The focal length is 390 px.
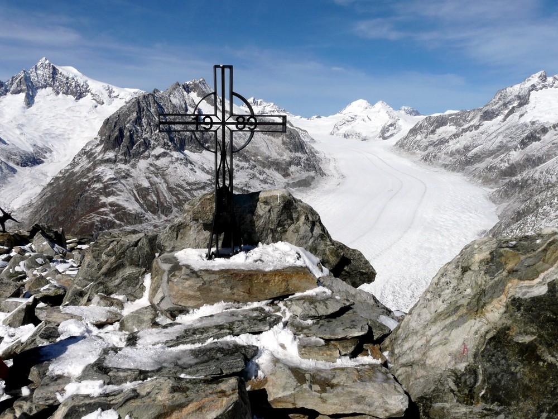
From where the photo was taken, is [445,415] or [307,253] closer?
[445,415]

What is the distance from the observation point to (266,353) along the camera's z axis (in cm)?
677

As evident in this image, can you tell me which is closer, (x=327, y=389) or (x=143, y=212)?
(x=327, y=389)

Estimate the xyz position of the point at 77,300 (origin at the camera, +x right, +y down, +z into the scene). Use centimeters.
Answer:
(-522, 237, 1002)

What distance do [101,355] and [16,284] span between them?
7.45 m

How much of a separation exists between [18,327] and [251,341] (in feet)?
19.5

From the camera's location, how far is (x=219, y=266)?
8742 mm

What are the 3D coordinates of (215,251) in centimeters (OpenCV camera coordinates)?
(-155, 102, 947)

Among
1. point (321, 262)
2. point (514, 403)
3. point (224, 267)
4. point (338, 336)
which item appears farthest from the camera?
point (321, 262)

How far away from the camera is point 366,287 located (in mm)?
32625

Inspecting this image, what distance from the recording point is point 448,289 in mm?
6852

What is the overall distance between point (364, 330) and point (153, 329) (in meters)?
4.14

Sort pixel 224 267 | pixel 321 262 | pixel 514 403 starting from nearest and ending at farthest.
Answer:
pixel 514 403 → pixel 224 267 → pixel 321 262

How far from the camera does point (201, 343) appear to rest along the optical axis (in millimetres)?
7004

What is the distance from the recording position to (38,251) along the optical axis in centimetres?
1576

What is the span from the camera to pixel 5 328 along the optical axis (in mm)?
8977

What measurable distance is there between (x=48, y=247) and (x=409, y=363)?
49.1 feet

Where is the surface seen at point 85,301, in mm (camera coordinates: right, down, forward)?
(-4795, 2290, 9570)

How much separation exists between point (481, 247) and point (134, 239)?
8624mm

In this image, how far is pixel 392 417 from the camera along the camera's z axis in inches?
227

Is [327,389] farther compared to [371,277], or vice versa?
[371,277]

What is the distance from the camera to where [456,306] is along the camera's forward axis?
6.55 m

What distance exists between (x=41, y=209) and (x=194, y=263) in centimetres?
8223
